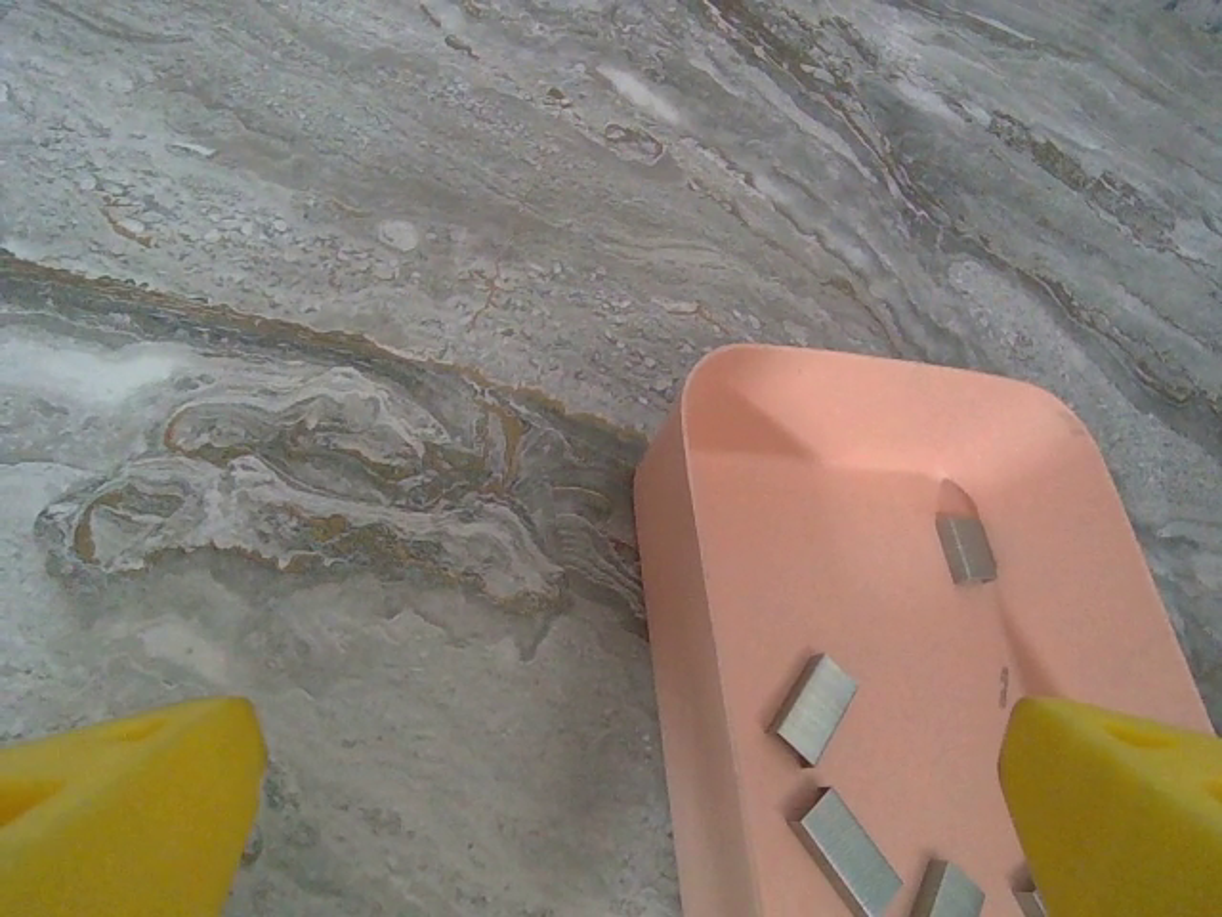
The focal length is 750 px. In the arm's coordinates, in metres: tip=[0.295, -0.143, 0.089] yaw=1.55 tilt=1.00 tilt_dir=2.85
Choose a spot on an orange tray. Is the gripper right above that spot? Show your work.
Orange tray: at (799, 472)
Going straight down, the gripper lands at: (490, 789)
Error right in the picture ≈ 0.080 m
Error up in the picture ≈ 0.087 m
Picture right, in the arm's axes = (cos(yaw), sin(yaw)) = (cos(1.55), sin(1.55)) = (0.021, 1.000)
Picture up, in the arm's axes = (-sin(yaw), cos(yaw)) = (-1.000, 0.021)
Move = error right * picture right + error up * picture up = 0.080 * (0.021, 1.000) + 0.087 * (-1.000, 0.021) = (-0.085, 0.082) m
Target = tip + move = (0.295, -0.143) + (-0.085, 0.082) = (0.210, -0.061) m
Length of the move = sqrt((-0.085)^2 + 0.082^2) = 0.118 m
Lined up (within 0.02 m)? 0.118 >= 0.02, so no
